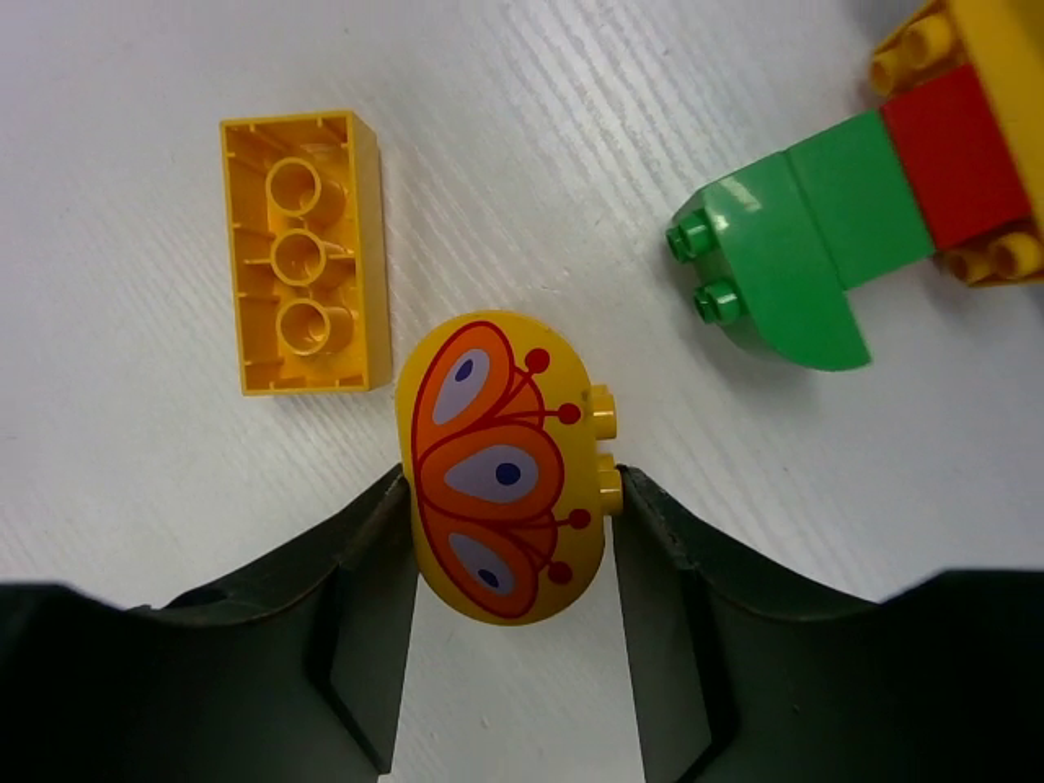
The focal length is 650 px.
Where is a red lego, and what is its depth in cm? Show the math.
Location: (948, 139)
Opposite edges: (925, 84), (986, 232)
Span in pixels = sqrt((986 - 925)^2 + (232 - 84)^2) = 160 px
Actual span ≈ 3.1 cm
Depth = focal length * actual span / span in pixels = 650 * 3.1 / 160 = 12.6 cm
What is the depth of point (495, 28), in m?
0.158
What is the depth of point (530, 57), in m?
0.158
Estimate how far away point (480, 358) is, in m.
0.113
